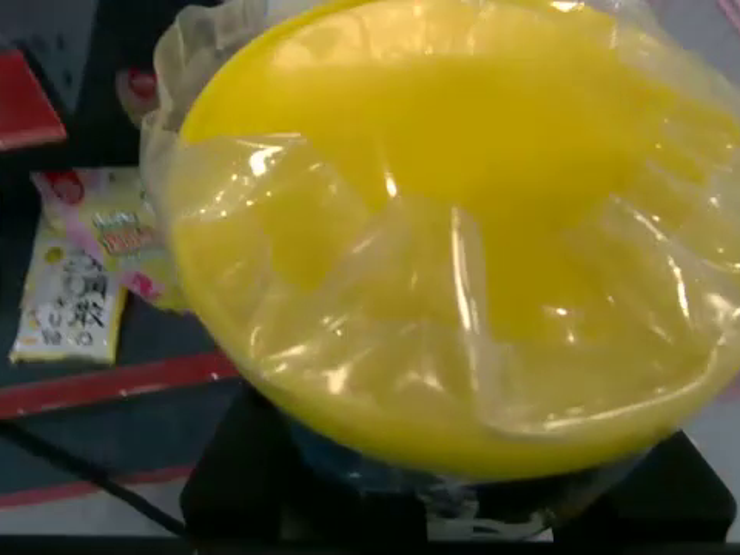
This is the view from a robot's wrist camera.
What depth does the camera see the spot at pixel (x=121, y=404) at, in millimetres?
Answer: 634 millimetres
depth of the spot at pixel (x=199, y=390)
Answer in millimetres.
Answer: 633 millimetres
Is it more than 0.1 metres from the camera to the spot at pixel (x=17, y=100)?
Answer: Yes
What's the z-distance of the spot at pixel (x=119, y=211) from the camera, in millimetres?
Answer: 516 millimetres
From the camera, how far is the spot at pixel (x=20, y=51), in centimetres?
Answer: 23.9 centimetres
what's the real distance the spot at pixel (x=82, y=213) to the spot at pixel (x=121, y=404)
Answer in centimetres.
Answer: 24.8 centimetres
